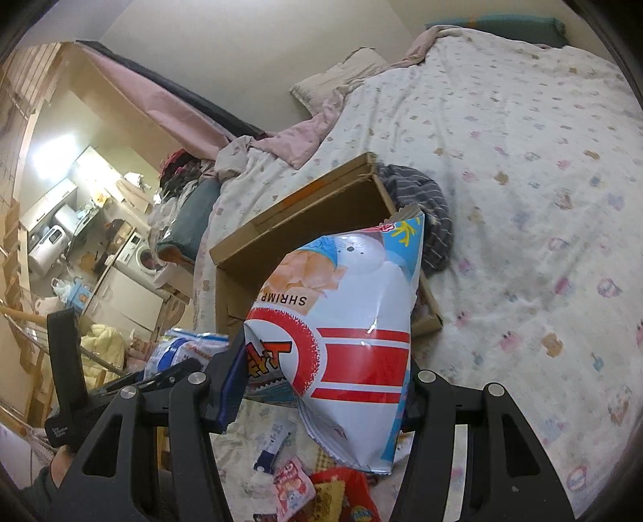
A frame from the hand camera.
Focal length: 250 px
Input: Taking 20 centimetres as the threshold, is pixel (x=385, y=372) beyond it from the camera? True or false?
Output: false
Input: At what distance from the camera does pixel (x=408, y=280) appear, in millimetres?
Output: 88
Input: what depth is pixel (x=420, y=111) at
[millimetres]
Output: 493
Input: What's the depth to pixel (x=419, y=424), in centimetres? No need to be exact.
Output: 6
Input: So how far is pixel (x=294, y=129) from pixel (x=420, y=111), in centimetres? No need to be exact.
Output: 55
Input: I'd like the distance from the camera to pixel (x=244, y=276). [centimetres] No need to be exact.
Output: 41
